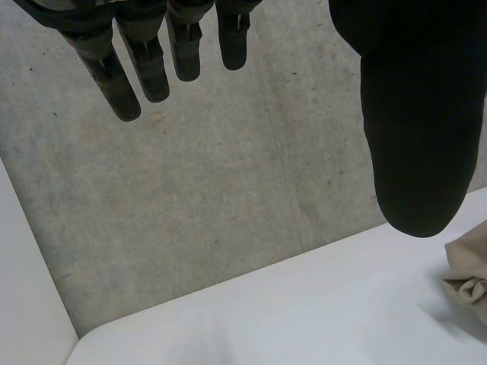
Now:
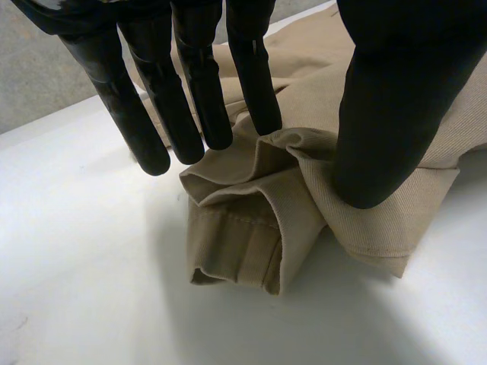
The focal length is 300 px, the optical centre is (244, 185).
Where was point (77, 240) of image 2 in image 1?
out of view
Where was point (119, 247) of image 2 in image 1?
out of view
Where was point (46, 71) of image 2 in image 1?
[173, 267]
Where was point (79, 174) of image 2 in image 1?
out of view
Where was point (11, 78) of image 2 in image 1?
[145, 272]
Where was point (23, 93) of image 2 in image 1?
[150, 284]
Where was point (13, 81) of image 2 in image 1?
[146, 275]
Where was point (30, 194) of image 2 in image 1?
out of view
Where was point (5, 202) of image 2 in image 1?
out of view
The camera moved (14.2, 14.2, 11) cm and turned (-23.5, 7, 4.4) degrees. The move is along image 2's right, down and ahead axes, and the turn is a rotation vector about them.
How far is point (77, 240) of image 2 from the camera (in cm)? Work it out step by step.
In image 1: out of view, so can't triangulate
Depth ~ 20.8 cm
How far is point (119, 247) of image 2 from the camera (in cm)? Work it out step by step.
In image 1: out of view, so can't triangulate
Depth ~ 19.0 cm
